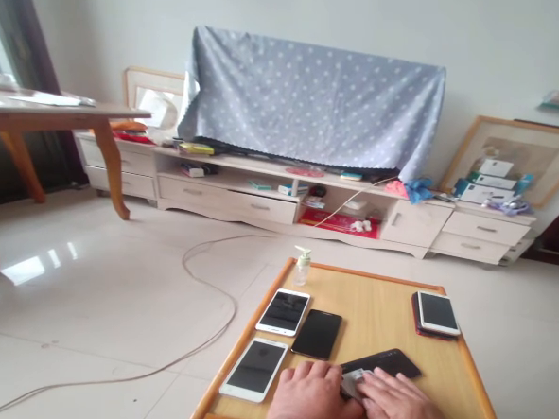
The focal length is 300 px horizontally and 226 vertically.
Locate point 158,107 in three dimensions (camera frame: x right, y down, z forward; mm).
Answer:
(-1342, -1475, 4131)

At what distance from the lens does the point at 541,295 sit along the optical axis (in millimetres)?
1692

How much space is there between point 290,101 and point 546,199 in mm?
1803

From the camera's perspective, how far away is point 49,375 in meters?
0.90

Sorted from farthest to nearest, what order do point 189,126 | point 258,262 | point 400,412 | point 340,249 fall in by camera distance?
point 189,126
point 340,249
point 258,262
point 400,412

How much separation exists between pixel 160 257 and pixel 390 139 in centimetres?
155.0

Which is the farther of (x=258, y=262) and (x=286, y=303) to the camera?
(x=258, y=262)

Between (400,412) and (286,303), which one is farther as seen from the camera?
(286,303)

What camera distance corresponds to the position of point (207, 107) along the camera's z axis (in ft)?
6.72

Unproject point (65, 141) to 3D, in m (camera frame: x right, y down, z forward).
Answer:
(-1.492, -0.592, 2.575)

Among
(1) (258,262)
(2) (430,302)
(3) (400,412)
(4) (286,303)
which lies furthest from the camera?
(1) (258,262)

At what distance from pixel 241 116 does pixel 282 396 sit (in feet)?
6.19

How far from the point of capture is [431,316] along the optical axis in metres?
0.55

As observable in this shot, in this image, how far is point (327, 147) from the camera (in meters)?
1.91

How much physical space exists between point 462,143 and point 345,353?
1.98 m

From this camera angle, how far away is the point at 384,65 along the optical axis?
165.8 cm

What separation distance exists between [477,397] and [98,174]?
260.0 cm

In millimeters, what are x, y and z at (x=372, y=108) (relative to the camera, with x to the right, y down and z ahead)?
(518, -704, 1769)

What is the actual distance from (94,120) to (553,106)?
233.2cm

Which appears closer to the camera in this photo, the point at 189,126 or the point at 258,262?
the point at 258,262

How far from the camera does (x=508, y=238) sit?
1725 millimetres

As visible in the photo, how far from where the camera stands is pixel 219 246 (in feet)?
5.89

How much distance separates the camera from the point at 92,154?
7.577 ft
